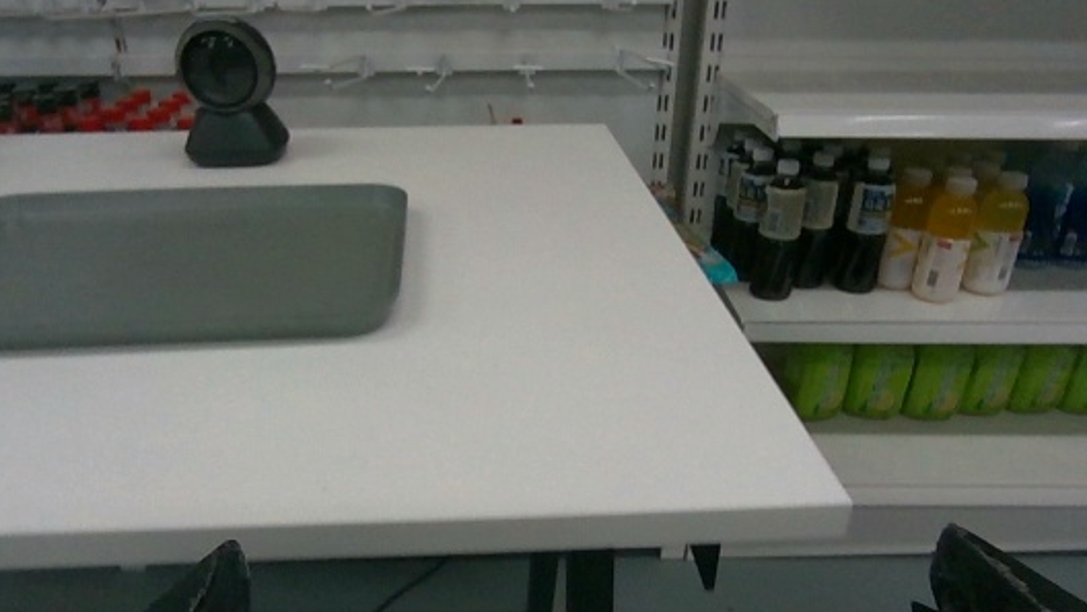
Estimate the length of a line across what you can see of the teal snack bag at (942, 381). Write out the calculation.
Real span ≈ 9.4 cm
Endpoints: (912, 374), (964, 387)
Span in pixels = sqrt((964 - 912)^2 + (387 - 374)^2) = 54 px
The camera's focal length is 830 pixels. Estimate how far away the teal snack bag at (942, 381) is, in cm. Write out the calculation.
Depth = focal length * real span / span in pixels = 830 * 9.4 / 54 = 144.5 cm
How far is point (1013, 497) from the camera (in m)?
1.303
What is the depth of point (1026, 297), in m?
1.295
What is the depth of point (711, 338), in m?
0.507
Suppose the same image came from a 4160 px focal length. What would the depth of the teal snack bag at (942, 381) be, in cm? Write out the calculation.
Depth = focal length * real span / span in pixels = 4160 * 9.4 / 54 = 724.1 cm
